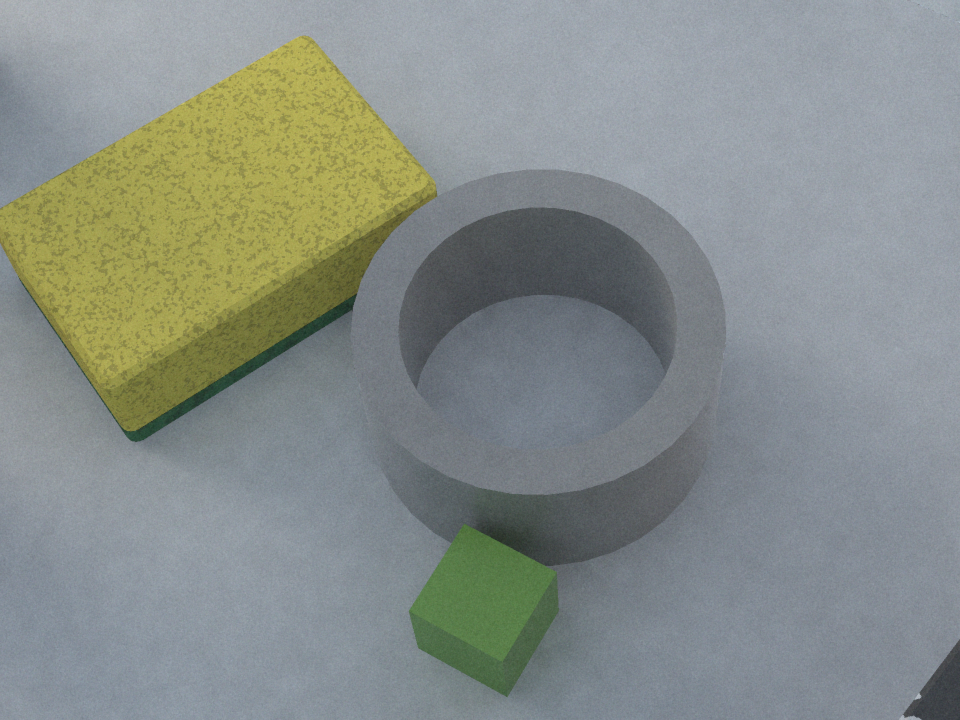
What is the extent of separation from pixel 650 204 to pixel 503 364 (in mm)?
69

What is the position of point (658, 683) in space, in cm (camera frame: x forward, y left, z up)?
(48.8, -4.8, -8.8)

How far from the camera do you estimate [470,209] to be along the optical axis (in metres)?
0.508

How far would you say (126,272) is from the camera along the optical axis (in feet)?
1.702

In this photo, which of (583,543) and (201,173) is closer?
(583,543)

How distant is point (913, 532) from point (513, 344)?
5.08 inches

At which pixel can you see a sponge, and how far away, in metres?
(214, 234), 0.523 metres

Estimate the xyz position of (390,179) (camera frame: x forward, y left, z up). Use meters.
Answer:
(0.529, 0.026, 0.053)

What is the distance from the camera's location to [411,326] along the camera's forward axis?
513mm

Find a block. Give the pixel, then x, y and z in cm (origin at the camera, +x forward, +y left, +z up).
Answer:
(485, 609), at (47.1, -0.1, -6.5)

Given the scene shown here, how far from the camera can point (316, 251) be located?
51.8 centimetres

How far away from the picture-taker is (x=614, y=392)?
1.745 ft

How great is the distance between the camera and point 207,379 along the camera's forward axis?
52.9 cm

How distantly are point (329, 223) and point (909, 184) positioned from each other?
0.599 ft

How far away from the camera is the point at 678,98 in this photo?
0.582 meters

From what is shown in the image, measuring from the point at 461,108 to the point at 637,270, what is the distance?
0.345 feet

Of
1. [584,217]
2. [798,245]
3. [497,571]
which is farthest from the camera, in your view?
[798,245]

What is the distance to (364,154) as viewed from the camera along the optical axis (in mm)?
534

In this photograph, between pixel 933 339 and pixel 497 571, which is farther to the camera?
pixel 933 339
